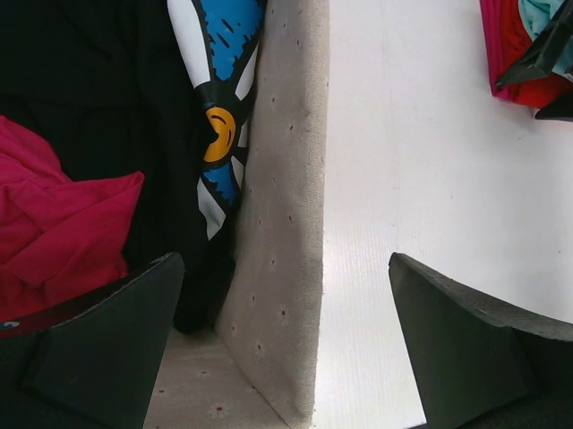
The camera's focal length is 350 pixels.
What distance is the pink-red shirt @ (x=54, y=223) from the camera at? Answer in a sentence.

Seen from the camera, the pink-red shirt @ (x=54, y=223) lies at a depth of 22.3 centimetres.

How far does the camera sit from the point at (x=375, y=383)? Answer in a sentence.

The point at (x=375, y=383) appears at a camera distance of 37.1 centimetres.

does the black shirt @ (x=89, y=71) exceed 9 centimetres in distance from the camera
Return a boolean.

true

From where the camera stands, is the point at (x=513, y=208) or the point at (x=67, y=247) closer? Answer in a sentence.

The nearer to the camera, of the point at (x=513, y=208) and the point at (x=67, y=247), is the point at (x=67, y=247).

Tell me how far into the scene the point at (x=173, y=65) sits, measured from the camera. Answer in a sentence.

As far as I can tell, the point at (x=173, y=65) is 22.3 centimetres from the camera.

